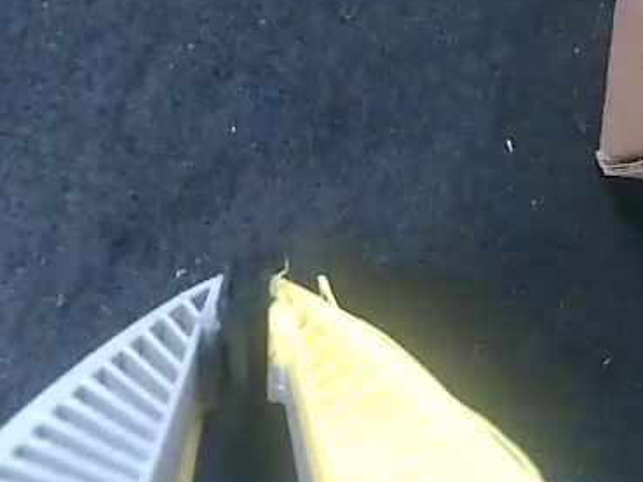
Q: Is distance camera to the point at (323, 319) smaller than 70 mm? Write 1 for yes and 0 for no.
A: 0
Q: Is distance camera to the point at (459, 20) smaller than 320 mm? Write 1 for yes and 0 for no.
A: 1
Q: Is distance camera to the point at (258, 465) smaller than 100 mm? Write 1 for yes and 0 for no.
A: 0
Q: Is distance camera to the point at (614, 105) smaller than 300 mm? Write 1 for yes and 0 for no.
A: 1
